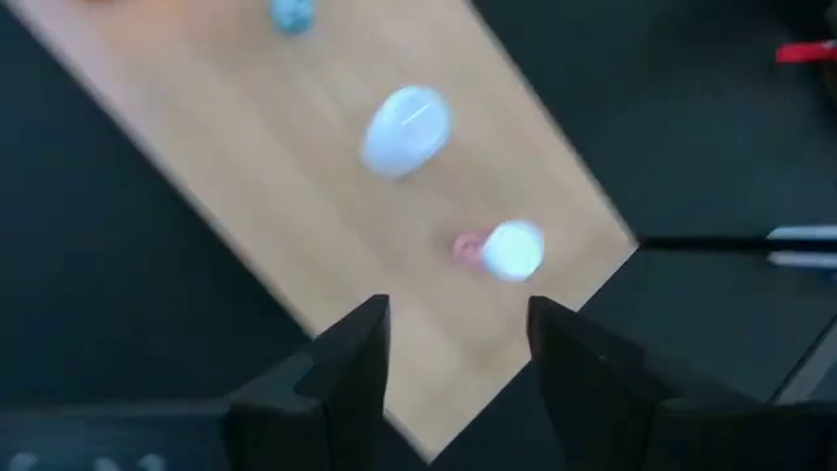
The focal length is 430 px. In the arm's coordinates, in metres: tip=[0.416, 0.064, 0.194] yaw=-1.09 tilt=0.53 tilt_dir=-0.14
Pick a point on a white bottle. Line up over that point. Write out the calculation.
White bottle: at (406, 131)
Where the gripper would land: (363, 291)
Error right in the image ≈ 0.006 m
Error up in the image ≈ 0.071 m
Image right, in the arm's axes = (cos(yaw), sin(yaw)) = (cos(-1.09), sin(-1.09)) = (0.462, -0.887)
Image up, in the arm's axes = (-sin(yaw), cos(yaw)) = (0.887, 0.462)
Move = error right × image right + error up × image up = 0.006 × (0.462, -0.887) + 0.071 × (0.887, 0.462) = (0.066, 0.027) m
New position = tip + move = (0.416, 0.064) + (0.066, 0.027) = (0.482, 0.091) m
Distance to move = √(0.066² + 0.027²) = 0.071 m
Lined up before moving (within 0.02 m)? 0.071 ≥ 0.02, so no
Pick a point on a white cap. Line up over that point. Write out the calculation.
White cap: at (510, 249)
Where the gripper would land: (363, 291)
Error right in the image ≈ 0.056 m
Error up in the image ≈ 0.021 m
Image right, in the arm's axes = (cos(yaw), sin(yaw)) = (cos(-1.09), sin(-1.09)) = (0.462, -0.887)
Image up, in the arm's axes = (-sin(yaw), cos(yaw)) = (0.887, 0.462)
Move = error right × image right + error up × image up = 0.056 × (0.462, -0.887) + 0.021 × (0.887, 0.462) = (0.044, -0.040) m
New position = tip + move = (0.416, 0.064) + (0.044, -0.040) = (0.460, 0.024) m
Distance to move = √(0.044² + (-0.040)²) = 0.059 m
Lined up before moving (within 0.02 m)? 0.059 ≥ 0.02, so no
